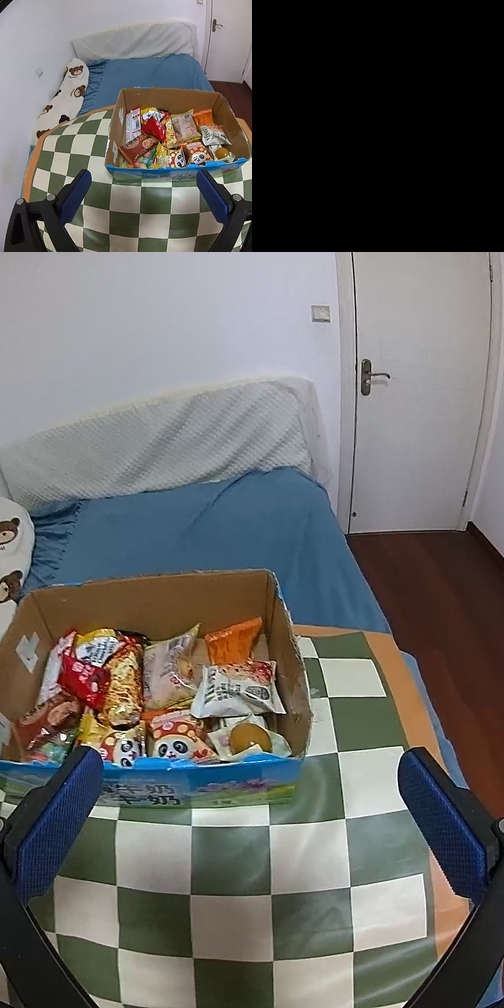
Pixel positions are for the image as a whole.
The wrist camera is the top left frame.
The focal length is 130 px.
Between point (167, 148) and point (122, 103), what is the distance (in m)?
0.190

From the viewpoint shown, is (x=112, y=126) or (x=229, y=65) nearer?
(x=112, y=126)

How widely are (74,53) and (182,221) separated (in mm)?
1887

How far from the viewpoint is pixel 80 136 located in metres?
0.418

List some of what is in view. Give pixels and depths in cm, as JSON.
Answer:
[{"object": "checkered table", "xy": [142, 216], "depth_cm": 26.1}, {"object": "open cardboard box", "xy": [229, 113], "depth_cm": 28.9}, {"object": "orange packet", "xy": [203, 117], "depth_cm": 36.8}, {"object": "red packet", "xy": [156, 129], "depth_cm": 31.0}, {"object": "white pillow", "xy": [136, 42], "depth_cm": 127.8}, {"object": "blue sheet", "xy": [152, 73], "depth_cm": 113.9}]

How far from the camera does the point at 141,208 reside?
0.272 metres

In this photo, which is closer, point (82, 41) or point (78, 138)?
point (78, 138)

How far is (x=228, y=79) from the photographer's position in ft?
4.868

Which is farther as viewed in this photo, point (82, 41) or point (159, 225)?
point (82, 41)

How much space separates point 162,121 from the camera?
0.367m

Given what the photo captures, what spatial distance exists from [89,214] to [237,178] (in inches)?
17.22

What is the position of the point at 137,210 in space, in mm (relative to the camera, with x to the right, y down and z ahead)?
(24, 210, 271)

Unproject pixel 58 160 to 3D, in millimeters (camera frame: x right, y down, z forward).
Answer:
(-231, 112, 383)

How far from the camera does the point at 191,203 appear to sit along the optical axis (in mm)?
251

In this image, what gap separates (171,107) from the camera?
0.407 metres

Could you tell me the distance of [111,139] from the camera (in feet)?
0.933

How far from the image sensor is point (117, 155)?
0.327m

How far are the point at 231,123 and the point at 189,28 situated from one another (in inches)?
54.27
